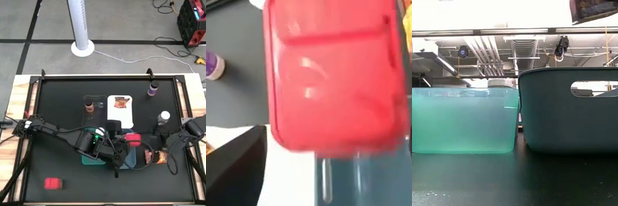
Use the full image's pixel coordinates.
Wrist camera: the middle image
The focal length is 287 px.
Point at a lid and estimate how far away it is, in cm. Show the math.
Location: (336, 57)
Edges: (265, 68), (401, 56)
Size in the image = √((401 - 265)² + (68 - 56)²) = 137 px
True size ≈ 4.7 cm
Depth = focal length × true size / size in the image = 287 × 4.7 / 137 = 9.8 cm
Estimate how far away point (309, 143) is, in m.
0.10
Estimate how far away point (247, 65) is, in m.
0.51
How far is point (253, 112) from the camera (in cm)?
47.1
